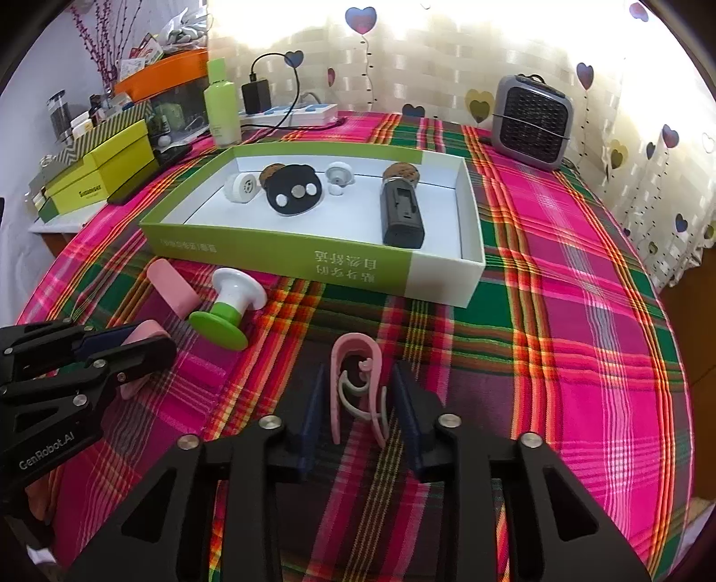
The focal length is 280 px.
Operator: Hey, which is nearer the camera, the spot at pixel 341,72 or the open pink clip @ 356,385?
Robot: The open pink clip @ 356,385 is closer to the camera.
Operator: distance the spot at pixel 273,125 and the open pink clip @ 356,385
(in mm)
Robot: About 460 mm.
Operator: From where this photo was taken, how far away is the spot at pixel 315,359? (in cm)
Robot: About 13.3 cm.
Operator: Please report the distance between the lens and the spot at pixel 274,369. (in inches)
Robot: Roughly 5.1 in.
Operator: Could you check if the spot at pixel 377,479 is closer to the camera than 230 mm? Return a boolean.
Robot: true
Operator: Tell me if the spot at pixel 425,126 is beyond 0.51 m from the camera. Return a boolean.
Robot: false
